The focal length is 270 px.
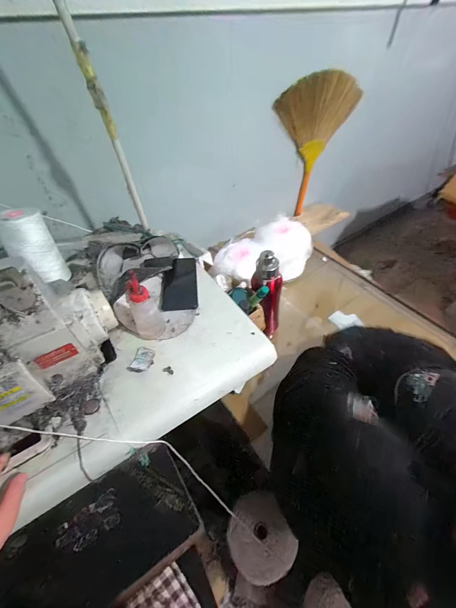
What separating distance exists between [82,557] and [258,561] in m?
0.538

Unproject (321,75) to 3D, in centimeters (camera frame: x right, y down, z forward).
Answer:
(32.8, -80.3, 93.3)

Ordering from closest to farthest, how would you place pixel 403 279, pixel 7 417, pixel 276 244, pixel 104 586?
1. pixel 104 586
2. pixel 7 417
3. pixel 276 244
4. pixel 403 279

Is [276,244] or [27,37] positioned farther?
[276,244]

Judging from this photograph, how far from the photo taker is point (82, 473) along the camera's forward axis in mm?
388

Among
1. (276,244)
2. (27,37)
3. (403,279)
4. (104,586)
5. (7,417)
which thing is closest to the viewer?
(104,586)

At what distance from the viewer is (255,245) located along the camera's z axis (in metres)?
0.844

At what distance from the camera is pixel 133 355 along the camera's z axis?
0.493 m

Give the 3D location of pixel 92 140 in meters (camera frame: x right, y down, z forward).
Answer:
(-0.366, -0.441, 0.717)

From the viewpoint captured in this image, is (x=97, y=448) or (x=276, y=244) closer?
(x=97, y=448)

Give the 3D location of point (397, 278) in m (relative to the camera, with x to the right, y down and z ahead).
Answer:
(1.016, -0.154, 1.592)

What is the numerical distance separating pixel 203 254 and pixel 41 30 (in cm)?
58.9

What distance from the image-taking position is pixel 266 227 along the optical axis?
85.4 centimetres

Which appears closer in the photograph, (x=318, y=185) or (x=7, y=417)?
(x=7, y=417)

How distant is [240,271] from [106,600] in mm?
669

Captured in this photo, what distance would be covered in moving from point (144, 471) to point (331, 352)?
0.470m

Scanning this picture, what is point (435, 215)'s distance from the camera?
176.3 cm

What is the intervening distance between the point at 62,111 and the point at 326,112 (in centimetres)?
93.2

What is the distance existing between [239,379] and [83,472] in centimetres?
27.4

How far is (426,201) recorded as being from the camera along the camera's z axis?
1917mm

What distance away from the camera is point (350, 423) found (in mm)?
556

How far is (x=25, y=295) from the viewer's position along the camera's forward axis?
348 mm

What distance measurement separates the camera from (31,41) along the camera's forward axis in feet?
1.835
